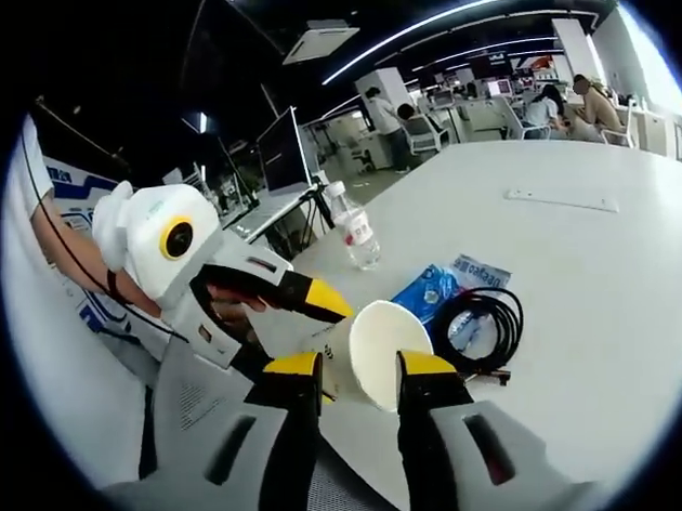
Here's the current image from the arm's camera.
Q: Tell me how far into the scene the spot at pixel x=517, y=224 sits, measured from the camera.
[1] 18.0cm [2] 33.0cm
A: [2]
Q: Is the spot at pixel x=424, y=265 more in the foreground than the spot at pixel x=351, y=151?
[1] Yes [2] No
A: [1]
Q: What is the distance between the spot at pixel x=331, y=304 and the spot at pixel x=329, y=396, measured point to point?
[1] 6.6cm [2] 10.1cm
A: [1]
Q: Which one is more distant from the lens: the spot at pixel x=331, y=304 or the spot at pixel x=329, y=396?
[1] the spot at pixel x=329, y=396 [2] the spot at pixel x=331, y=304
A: [2]
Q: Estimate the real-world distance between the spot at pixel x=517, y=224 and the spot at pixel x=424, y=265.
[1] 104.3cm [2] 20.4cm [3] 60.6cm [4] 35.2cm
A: [2]
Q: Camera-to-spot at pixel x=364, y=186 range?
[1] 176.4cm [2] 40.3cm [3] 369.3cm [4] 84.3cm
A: [3]
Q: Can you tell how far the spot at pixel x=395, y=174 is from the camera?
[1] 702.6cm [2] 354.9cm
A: [2]
